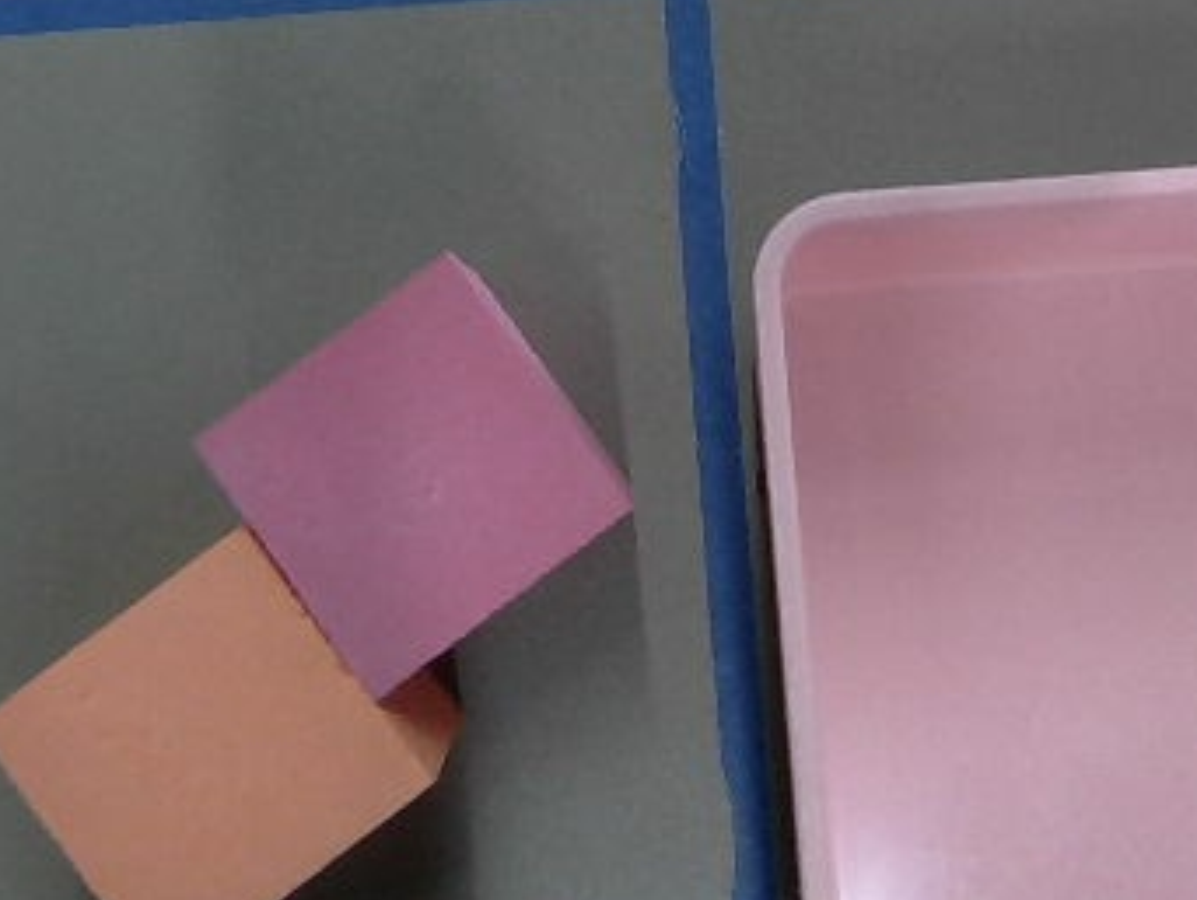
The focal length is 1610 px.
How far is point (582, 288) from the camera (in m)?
0.362
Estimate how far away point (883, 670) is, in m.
0.353
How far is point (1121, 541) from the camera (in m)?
0.354
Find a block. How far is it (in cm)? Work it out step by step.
Location: (418, 471)
Edge pixels: (284, 571), (548, 375)
Size in the image = √((548 - 284)² + (571 - 375)²) = 329 px
Physical size ≈ 5.9 cm
Distance = focal length × physical size / size in the image = 1610 × 5.9 / 329 = 28.9 cm
